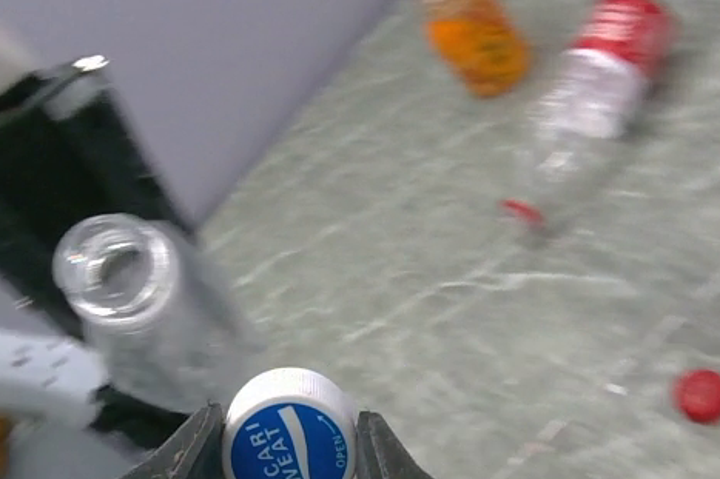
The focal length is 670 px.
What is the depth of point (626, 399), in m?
0.440
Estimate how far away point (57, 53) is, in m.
0.669
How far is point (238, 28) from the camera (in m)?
0.730
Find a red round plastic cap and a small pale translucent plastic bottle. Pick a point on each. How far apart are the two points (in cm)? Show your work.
Red round plastic cap: pixel (702, 391), depth: about 40.3 cm
Small pale translucent plastic bottle: pixel (585, 111), depth: about 48.9 cm
Difference across the image: about 20.3 cm
Depth difference = 48.9 - 40.3 = 8.6 cm
Distance = sqrt(difference across the image^2 + depth difference^2) = sqrt(20.3^2 + 8.6^2) = 22.0 cm
